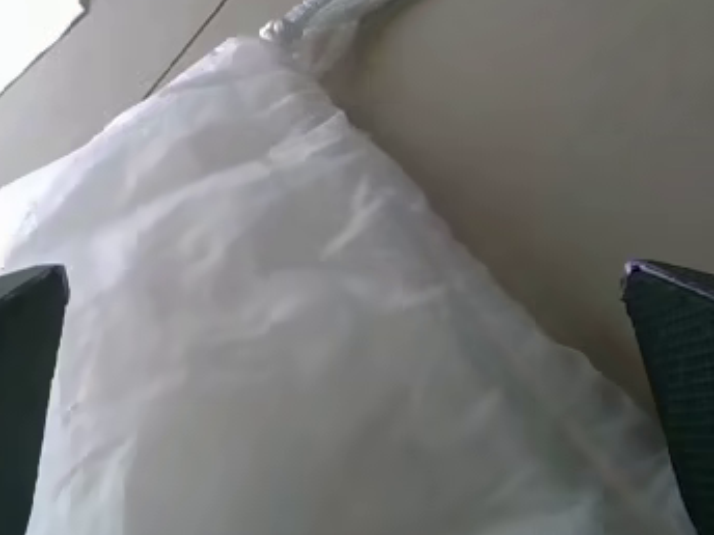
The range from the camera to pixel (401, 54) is 0.186 metres.
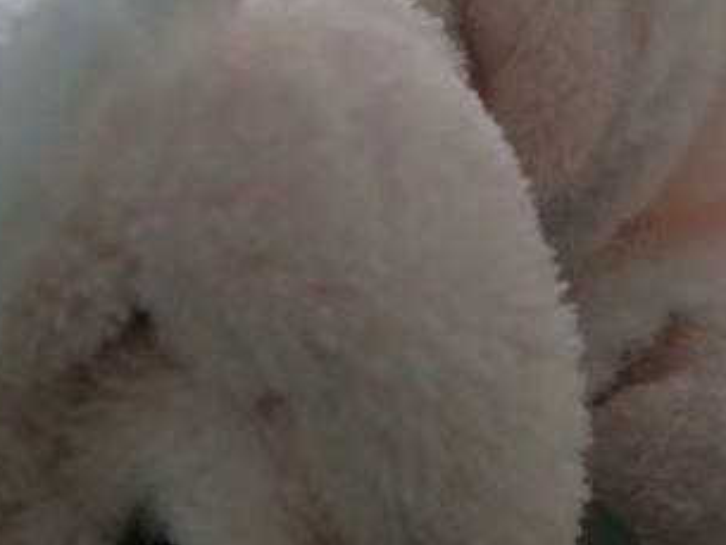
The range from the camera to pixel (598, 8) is 0.078 metres.
